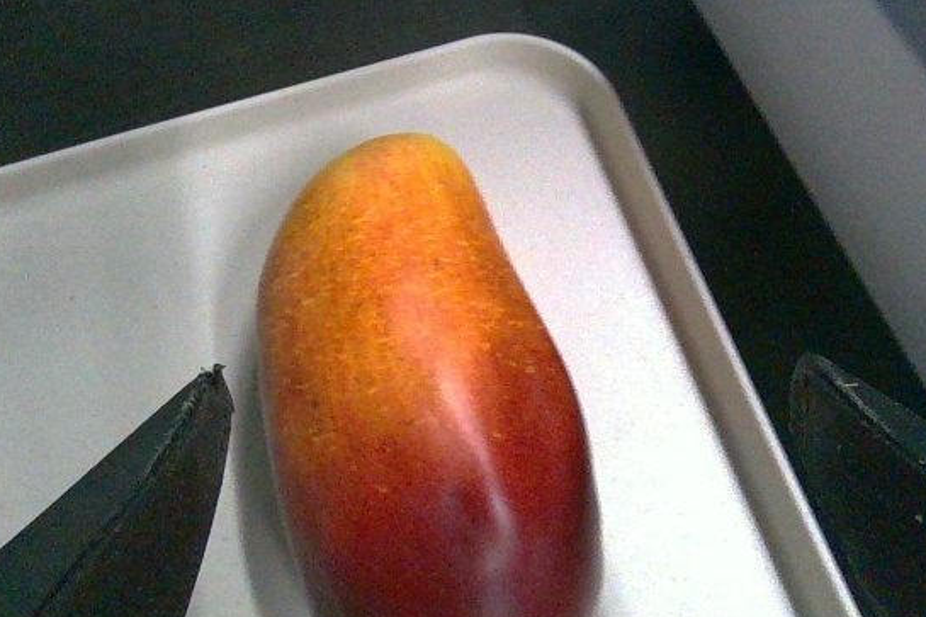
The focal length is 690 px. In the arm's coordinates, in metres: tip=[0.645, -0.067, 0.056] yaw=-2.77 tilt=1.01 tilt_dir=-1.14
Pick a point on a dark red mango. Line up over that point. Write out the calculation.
Dark red mango: at (423, 398)
Where the gripper would land: (506, 421)
Error right in the picture ≈ -0.012 m
Error up in the picture ≈ 0.004 m
Picture right, in the arm's axes = (cos(yaw), sin(yaw)) = (cos(-2.77), sin(-2.77)) = (-0.932, -0.363)
Picture up, in the arm's axes = (-sin(yaw), cos(yaw)) = (0.363, -0.932)
Move = error right · picture right + error up · picture up = -0.012 · (-0.932, -0.363) + 0.004 · (0.363, -0.932) = (0.013, 0.001) m
New position = tip + move = (0.645, -0.067) + (0.013, 0.001) = (0.658, -0.066) m
Distance to move = √(0.013² + 0.001²) = 0.013 m
Lined up before the move (within 0.02 m)? 0.013 < 0.02, so yes
